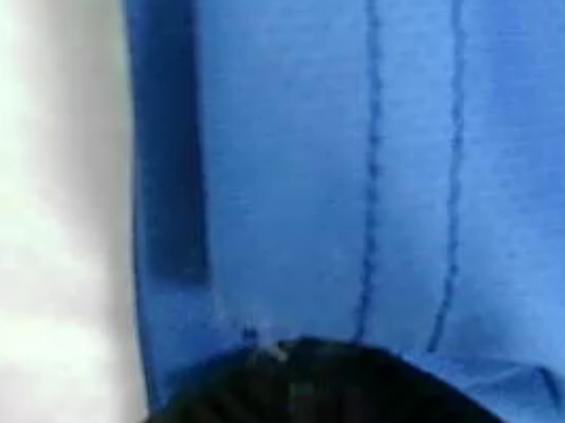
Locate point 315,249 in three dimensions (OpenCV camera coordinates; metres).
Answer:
(0.004, 0.004, 0.108)

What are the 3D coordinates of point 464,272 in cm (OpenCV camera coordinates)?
(2.1, 0.7, 10.9)

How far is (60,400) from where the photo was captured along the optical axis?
0.14m

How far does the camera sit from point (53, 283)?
0.13 meters

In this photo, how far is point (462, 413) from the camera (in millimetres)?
107

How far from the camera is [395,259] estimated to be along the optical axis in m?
0.11

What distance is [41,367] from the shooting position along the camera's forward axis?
0.14m

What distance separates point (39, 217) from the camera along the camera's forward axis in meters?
0.13

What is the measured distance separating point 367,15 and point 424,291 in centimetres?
3.3

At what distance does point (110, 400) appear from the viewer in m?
0.14

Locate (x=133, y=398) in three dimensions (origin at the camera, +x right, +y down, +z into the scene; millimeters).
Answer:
(-21, 27, 141)

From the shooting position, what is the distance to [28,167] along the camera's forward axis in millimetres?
123

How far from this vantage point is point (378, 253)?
0.11m
